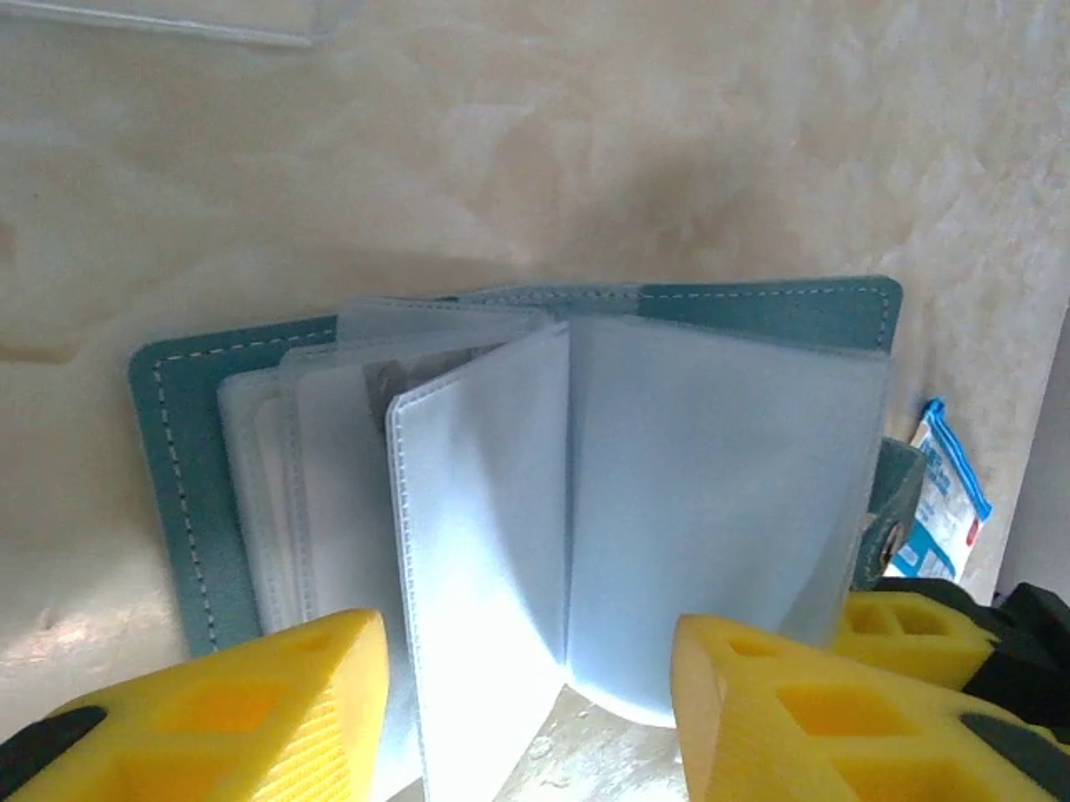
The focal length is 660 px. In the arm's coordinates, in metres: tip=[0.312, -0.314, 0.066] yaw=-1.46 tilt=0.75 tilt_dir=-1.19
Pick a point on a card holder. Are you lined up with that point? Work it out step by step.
Card holder: pixel (761, 313)
Spot straight below the gripper: (439, 584)
Offset right in the image ≈ 0.128 m
Offset up in the image ≈ 0.033 m
Image right, in the arm's axes = (cos(yaw), sin(yaw)) = (cos(-1.46), sin(-1.46)) = (0.111, -0.994)
Image up, in the arm's axes = (-sin(yaw), cos(yaw)) = (0.994, 0.111)
Move = offset right × image right + offset up × image up = 0.128 × (0.111, -0.994) + 0.033 × (0.994, 0.111) = (0.047, -0.124) m
New position = tip + move = (0.312, -0.314) + (0.047, -0.124) = (0.359, -0.438) m
Distance to move = √(0.047² + (-0.124)²) = 0.133 m
Lined up (within 0.02 m)? 0.133 ≥ 0.02, so no
